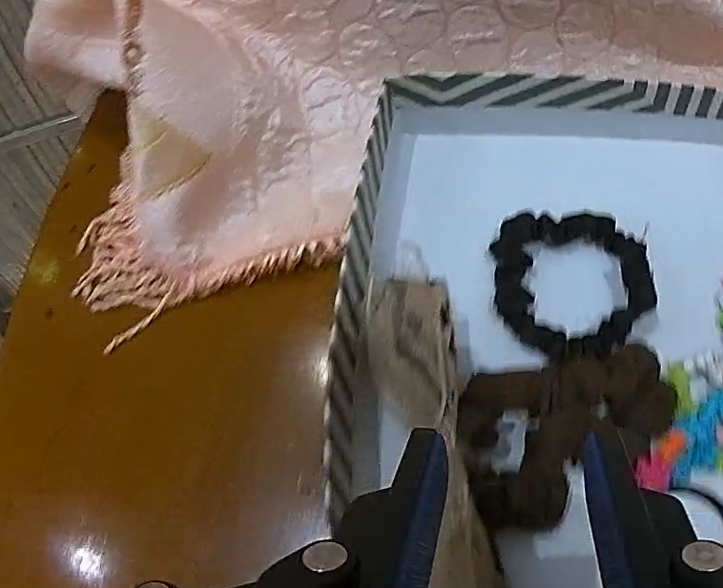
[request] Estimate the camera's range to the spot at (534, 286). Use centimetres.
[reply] The depth at the spot at (534, 286) is 22 centimetres.
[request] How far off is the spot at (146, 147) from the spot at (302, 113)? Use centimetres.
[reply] From the spot at (302, 113) to the spot at (146, 147) it is 8 centimetres.
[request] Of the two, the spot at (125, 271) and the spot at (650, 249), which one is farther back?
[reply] Of the spot at (125, 271) and the spot at (650, 249), the one with the larger depth is the spot at (125, 271).
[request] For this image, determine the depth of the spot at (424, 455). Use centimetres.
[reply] The spot at (424, 455) appears at a camera distance of 11 centimetres.
